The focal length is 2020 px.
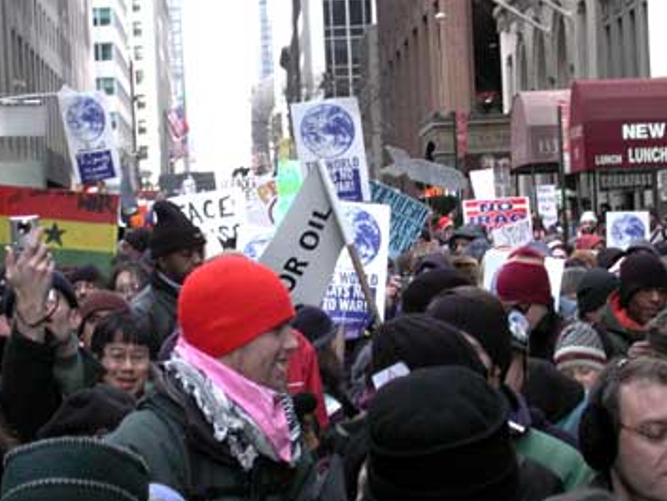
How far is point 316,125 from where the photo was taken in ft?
54.1

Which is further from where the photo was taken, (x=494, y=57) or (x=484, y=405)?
(x=494, y=57)

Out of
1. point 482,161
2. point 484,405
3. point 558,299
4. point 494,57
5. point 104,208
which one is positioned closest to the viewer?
point 484,405

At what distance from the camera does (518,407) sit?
18.6ft

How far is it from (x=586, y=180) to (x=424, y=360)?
31855 mm

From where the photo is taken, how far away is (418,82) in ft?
259

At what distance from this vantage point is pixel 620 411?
17.2 ft

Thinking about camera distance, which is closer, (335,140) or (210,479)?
(210,479)

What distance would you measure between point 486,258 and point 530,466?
10.1 metres

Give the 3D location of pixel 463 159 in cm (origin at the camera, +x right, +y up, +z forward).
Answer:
(366, 255, 5675)

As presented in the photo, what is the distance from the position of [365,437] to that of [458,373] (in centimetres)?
56

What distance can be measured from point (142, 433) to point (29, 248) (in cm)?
157

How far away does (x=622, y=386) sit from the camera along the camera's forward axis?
5.27m

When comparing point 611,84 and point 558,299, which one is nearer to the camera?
point 558,299

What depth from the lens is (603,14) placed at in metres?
44.1

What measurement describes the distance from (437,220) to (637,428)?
27.6 meters

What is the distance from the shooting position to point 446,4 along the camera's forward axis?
6725cm

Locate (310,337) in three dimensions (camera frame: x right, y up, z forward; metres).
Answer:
(-0.10, -0.37, 8.62)

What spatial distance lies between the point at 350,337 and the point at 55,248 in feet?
14.6

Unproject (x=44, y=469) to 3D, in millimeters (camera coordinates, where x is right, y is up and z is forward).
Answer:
(-606, -460, 4215)

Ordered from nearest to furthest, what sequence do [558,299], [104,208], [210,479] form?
[210,479]
[558,299]
[104,208]

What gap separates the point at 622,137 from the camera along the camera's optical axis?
28.6 meters

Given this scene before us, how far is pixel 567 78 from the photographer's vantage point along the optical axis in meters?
47.9
